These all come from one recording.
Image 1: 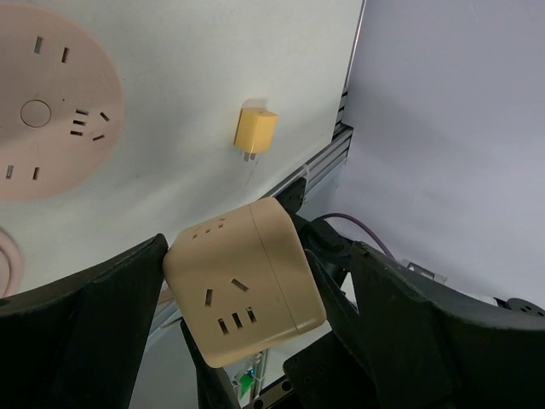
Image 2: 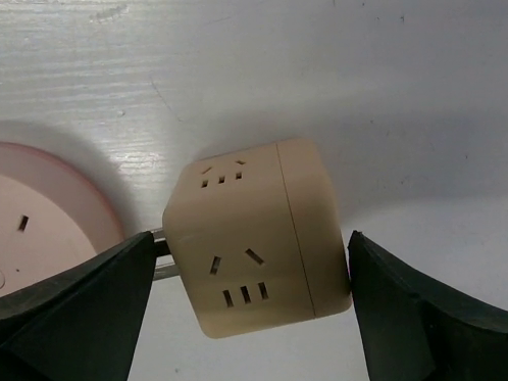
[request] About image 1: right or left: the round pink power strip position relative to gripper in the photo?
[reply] left
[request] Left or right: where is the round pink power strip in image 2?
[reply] left
